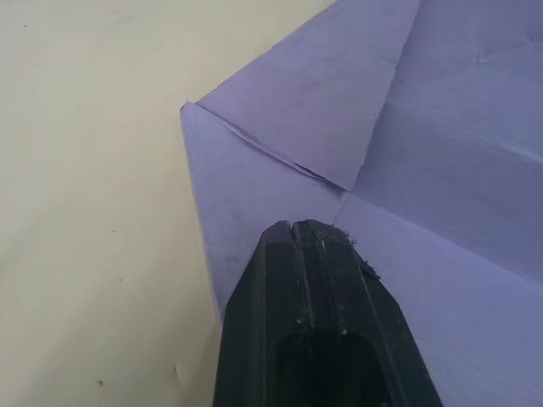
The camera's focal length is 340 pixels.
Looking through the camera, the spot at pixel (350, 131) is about 11 cm away.
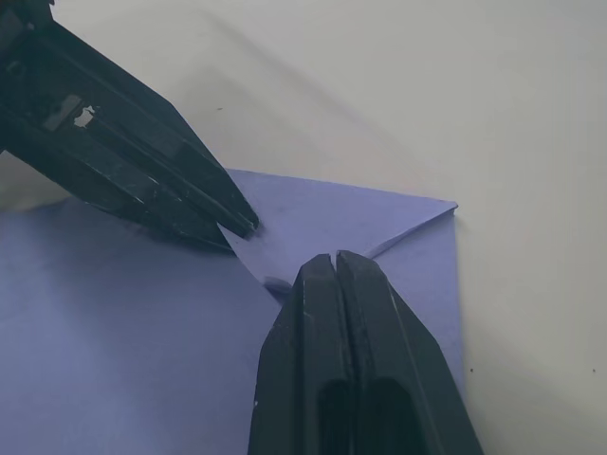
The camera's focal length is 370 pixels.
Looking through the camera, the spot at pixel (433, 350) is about 6 cm away.
